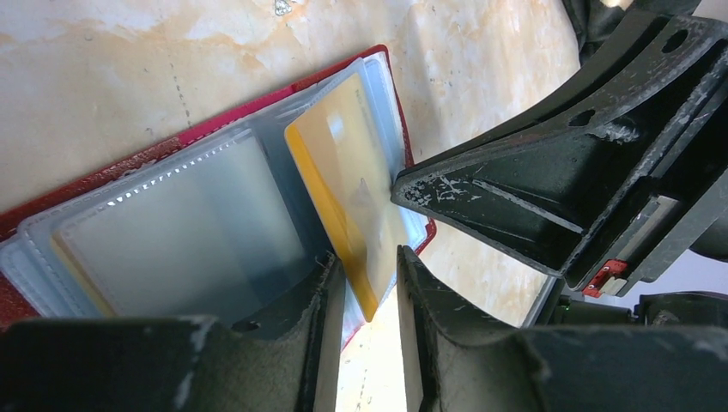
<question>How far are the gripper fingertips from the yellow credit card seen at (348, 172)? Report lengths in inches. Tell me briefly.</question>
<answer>approx 1.3 inches</answer>
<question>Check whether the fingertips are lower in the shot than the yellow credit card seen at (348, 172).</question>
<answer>yes</answer>
